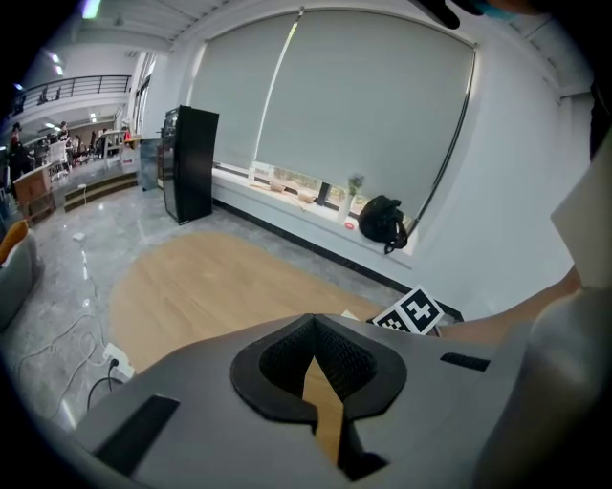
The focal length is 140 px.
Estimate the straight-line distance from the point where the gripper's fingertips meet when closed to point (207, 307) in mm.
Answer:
329

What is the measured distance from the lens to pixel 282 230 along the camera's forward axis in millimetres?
1429

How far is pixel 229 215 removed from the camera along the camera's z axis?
1.551 meters

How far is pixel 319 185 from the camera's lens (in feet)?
4.748

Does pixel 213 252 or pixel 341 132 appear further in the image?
pixel 341 132

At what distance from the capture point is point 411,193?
1052 millimetres

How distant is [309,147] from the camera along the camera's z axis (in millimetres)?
1183

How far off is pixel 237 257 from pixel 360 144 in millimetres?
1233

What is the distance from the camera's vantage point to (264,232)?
146.0 centimetres

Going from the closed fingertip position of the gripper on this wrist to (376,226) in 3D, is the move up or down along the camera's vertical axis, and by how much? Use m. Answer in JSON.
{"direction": "up", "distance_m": 0.183}

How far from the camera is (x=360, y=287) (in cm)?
116.7

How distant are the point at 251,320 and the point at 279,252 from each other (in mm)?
969

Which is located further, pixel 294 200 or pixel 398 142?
pixel 294 200

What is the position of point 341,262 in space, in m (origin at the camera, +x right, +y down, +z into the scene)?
(0.289, 0.169, 1.334)

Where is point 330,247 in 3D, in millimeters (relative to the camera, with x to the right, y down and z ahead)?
(177, 34, 1308)

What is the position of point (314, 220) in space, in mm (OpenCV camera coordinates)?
(28, -207, 1236)

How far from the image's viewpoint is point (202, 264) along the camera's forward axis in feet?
1.264

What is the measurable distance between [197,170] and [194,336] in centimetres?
146.0

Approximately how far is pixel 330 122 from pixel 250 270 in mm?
1323

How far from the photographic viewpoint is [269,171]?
1523 mm

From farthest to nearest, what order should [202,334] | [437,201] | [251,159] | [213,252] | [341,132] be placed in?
[251,159] → [341,132] → [437,201] → [213,252] → [202,334]

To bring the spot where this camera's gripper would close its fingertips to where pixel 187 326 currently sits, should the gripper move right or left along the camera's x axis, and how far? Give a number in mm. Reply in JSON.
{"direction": "left", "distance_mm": 278}

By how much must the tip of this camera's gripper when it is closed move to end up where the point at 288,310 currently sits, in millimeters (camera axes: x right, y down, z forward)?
(-67, 121, 245)

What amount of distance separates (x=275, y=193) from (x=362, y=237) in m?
0.922

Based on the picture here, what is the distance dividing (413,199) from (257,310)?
1365mm

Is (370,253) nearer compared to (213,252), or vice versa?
(213,252)

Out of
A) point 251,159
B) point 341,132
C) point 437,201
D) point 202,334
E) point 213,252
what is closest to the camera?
point 202,334
